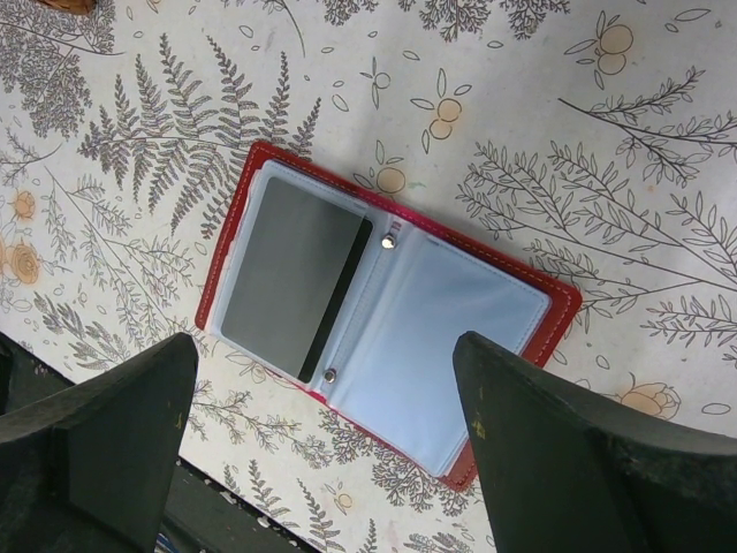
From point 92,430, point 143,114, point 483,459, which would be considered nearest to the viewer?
point 92,430

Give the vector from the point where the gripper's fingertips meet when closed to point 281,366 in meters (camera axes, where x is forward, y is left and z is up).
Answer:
(0.092, 0.029, -0.024)

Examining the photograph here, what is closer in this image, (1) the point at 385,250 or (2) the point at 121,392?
(2) the point at 121,392

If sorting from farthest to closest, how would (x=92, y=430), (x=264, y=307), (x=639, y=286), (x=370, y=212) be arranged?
1. (x=264, y=307)
2. (x=370, y=212)
3. (x=639, y=286)
4. (x=92, y=430)

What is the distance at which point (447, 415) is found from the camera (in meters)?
0.217

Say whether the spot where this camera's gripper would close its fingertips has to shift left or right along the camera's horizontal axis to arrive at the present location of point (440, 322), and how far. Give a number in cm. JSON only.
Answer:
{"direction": "right", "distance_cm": 4.3}

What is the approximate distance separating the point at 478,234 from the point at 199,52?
0.530 feet

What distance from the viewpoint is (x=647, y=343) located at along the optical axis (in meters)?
0.195

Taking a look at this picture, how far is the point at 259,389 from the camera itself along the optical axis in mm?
261

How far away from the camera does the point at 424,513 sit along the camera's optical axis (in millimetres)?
239

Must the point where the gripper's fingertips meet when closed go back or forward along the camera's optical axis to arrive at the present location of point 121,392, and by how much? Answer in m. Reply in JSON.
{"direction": "back", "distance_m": 0.056}

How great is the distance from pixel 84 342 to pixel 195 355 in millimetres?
208

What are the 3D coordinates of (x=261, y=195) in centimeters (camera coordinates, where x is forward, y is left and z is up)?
(22.7, 4.9, 3.7)

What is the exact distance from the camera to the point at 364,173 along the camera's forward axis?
0.727ft

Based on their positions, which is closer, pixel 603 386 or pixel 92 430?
pixel 92 430

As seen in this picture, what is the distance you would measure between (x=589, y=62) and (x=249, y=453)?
24.3 cm

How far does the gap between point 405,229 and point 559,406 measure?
130 mm

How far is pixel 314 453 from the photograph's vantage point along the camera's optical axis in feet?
0.838

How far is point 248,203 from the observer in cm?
23.2

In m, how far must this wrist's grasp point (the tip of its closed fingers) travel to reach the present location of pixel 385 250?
0.077

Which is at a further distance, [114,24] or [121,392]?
[114,24]

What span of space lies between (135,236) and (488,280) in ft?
0.643

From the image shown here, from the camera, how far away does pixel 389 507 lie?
245 mm

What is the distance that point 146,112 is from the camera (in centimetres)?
25.7

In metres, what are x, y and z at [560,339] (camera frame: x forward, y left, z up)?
(0.200, -0.074, -0.025)

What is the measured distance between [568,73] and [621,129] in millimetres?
28

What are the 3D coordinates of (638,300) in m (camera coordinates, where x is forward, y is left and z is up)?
(0.193, -0.100, -0.009)
